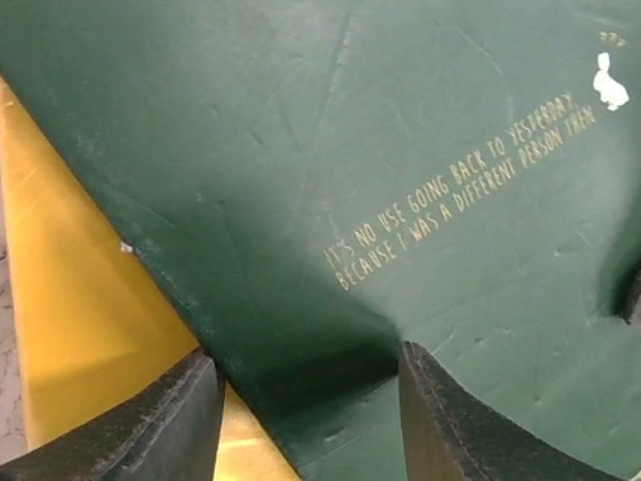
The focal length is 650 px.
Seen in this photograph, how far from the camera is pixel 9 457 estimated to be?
0.15m

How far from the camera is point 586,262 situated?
16.2 centimetres

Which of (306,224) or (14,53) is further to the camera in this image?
(306,224)

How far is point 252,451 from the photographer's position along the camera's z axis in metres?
0.15

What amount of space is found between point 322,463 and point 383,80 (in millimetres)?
87

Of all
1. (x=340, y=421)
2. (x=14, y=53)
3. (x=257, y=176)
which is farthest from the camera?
(x=340, y=421)

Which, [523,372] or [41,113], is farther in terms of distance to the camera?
[523,372]

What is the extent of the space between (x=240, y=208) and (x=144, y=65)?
1.22 inches

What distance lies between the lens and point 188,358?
5.10 inches

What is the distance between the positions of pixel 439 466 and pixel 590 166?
0.10 m

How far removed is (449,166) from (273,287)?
0.153 ft

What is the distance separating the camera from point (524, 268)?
15.6 centimetres

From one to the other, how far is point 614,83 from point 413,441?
0.315 ft

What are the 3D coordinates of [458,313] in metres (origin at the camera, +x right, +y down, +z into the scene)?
(0.033, 0.017, 0.153)

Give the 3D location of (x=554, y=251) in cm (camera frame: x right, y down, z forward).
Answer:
(5.8, 0.3, 15.8)

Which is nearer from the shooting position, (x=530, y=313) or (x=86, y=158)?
(x=86, y=158)

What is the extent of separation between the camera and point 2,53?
0.11 m

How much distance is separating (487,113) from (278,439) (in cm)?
8.6

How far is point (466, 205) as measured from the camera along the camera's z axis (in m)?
0.15

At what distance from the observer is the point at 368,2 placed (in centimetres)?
12.8

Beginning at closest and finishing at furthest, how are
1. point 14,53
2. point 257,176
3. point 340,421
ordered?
1. point 14,53
2. point 257,176
3. point 340,421

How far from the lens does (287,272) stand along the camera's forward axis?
0.14 meters

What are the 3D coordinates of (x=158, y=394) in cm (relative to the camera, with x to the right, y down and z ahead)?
(-2.7, 2.6, 10.8)
